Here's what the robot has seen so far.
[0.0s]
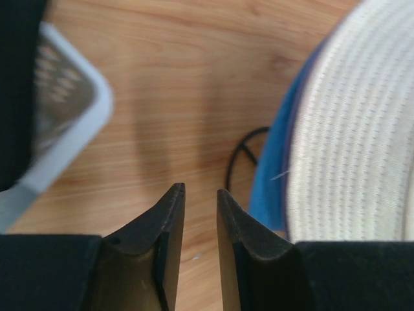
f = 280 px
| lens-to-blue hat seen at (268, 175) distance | 17 cm |
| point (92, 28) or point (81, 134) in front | point (81, 134) |
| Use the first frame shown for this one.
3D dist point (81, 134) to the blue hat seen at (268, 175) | 11 cm |
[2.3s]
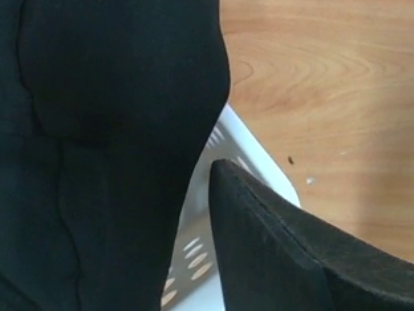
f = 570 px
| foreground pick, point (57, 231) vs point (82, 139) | point (82, 139) |
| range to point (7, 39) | 13 cm |
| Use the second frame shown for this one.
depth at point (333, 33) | 27 cm |
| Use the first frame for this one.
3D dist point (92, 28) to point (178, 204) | 19 cm |
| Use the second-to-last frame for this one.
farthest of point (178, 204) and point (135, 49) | point (135, 49) |
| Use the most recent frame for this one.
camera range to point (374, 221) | 27 cm |
